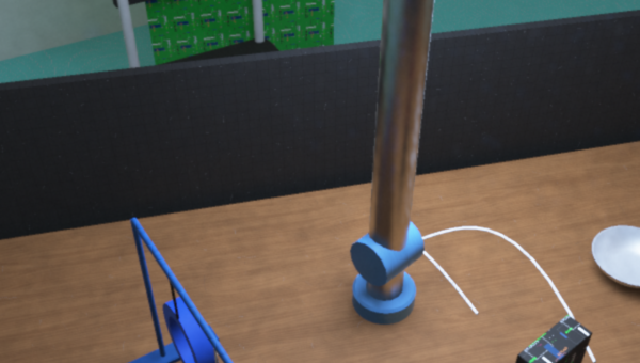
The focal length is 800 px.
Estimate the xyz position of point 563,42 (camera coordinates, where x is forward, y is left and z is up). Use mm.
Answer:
(1372, -421, 240)

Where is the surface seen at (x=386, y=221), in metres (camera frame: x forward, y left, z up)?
(1.083, -0.091, -0.054)

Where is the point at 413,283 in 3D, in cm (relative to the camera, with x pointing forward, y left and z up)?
(121.7, -14.3, -15.6)

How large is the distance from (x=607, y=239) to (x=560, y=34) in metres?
0.358

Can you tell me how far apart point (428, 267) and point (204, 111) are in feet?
1.442

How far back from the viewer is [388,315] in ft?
3.872

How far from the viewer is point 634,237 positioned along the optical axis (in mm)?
1310

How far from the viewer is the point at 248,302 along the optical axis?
123.4 centimetres

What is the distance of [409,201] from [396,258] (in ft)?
0.320

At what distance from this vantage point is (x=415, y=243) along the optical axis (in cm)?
114.2

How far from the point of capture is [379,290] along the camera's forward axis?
1.178 m

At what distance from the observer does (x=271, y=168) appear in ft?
4.610

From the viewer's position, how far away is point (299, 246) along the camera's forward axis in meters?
1.326

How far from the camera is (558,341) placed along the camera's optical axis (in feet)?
3.074

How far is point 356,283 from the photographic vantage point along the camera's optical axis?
3.989 feet
